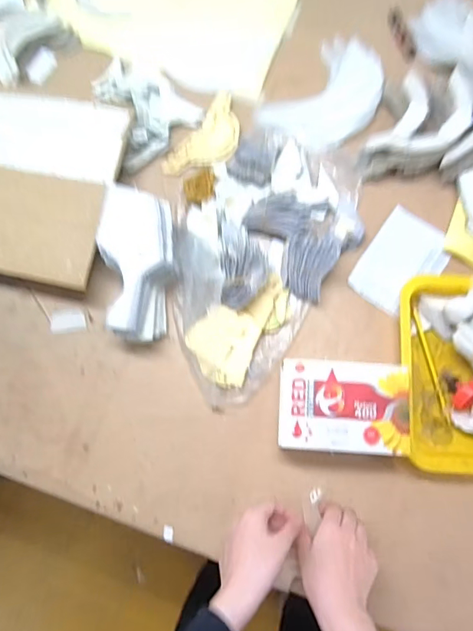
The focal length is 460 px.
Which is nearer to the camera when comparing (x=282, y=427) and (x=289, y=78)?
(x=282, y=427)

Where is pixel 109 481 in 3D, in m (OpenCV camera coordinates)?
(-0.170, 0.222, 0.617)

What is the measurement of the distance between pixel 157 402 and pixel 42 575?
929 millimetres

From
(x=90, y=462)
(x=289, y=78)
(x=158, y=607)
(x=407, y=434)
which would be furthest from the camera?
(x=158, y=607)

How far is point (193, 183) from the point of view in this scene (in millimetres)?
677

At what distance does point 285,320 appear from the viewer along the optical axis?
2.139 feet

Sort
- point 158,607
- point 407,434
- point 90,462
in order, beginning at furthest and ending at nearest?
point 158,607, point 90,462, point 407,434

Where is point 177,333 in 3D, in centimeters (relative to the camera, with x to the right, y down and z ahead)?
(-8.3, 2.5, 65.4)

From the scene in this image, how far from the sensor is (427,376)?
62.9 cm

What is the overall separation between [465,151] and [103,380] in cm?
59.9

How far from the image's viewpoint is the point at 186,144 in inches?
28.24

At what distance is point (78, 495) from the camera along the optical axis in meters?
0.610

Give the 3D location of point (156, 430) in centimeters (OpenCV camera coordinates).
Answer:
(-11.0, 15.7, 63.4)

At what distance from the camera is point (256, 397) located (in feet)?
2.068

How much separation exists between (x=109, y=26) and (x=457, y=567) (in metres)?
0.956

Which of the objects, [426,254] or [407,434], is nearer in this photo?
[407,434]

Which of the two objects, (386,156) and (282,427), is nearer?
(282,427)

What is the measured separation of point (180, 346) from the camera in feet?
2.134

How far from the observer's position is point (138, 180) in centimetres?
70.2

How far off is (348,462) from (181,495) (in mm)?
226

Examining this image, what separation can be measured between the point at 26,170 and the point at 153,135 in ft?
0.621

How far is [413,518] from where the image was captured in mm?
589

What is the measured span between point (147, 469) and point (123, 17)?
0.733 metres
